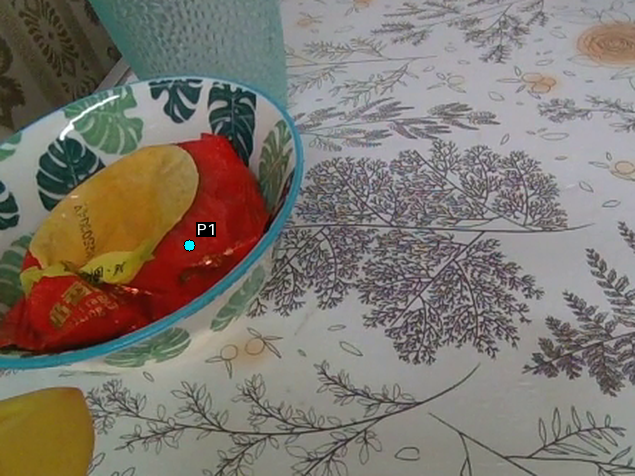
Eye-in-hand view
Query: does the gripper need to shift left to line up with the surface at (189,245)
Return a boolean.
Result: true
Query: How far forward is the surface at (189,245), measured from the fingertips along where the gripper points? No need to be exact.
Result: ~73 millimeters
